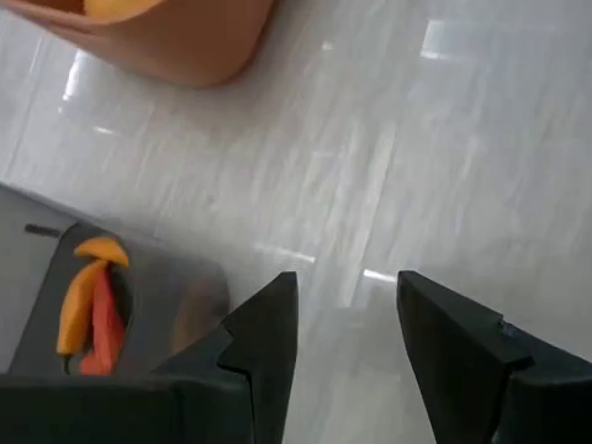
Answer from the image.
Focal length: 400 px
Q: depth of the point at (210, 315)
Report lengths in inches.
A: roughly 8.1 in
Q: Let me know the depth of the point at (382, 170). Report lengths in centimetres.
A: roughly 19.6 cm
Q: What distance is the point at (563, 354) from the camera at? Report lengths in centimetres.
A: roughly 6.1 cm
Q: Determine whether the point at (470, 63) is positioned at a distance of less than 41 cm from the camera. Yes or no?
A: yes
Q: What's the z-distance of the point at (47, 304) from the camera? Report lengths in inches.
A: roughly 9.6 in
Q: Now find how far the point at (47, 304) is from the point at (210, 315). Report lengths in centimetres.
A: roughly 11.3 cm
